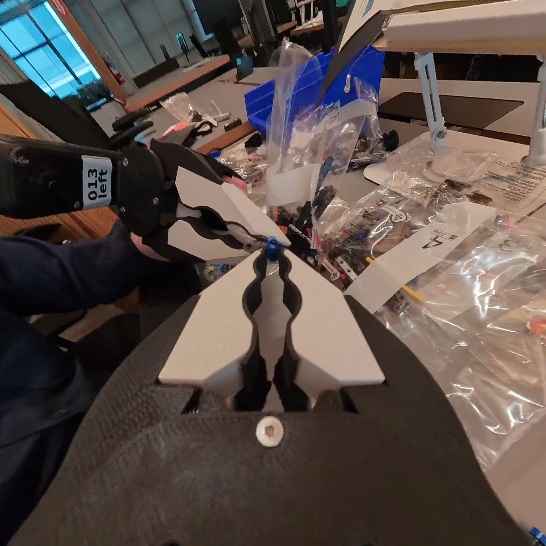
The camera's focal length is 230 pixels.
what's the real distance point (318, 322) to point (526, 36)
The distance is about 0.281 m.

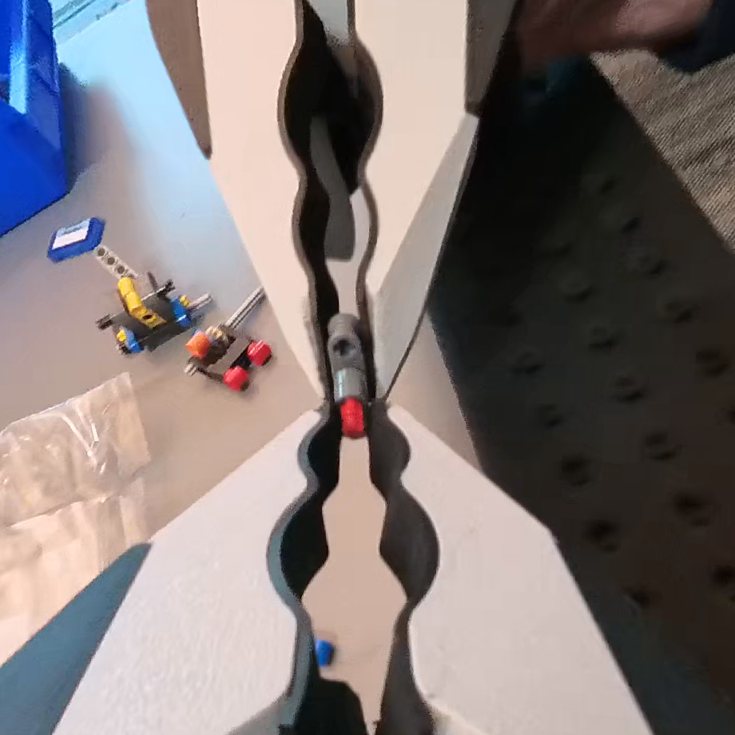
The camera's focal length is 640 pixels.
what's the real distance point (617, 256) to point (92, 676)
The distance is about 0.210 m.

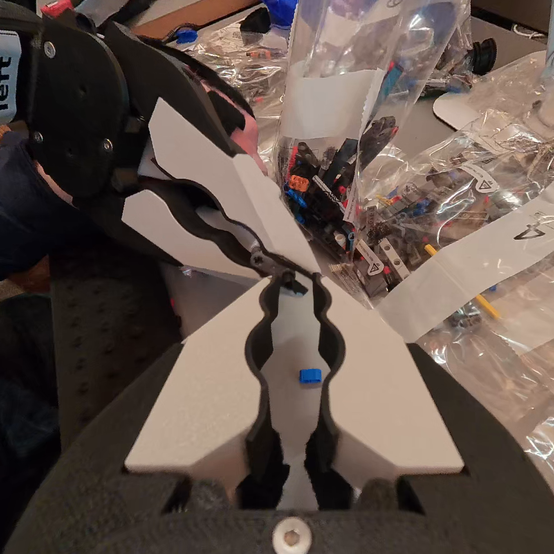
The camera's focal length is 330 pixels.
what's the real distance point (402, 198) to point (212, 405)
The distance is about 0.256 m.

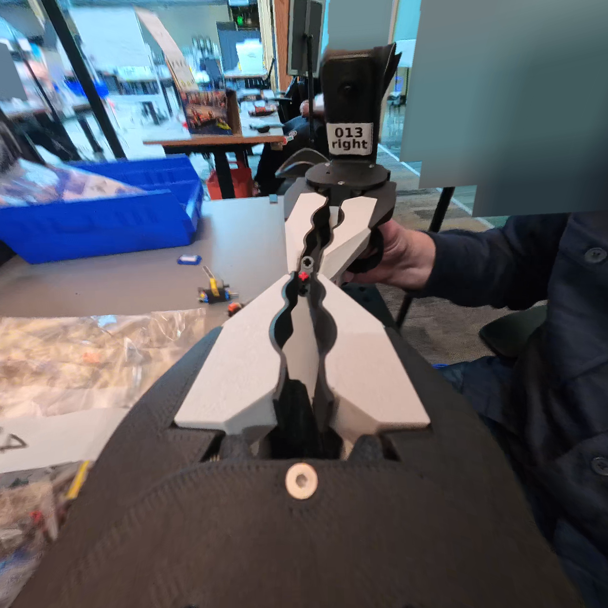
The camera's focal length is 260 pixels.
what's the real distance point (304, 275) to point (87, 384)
The distance is about 0.263 m.

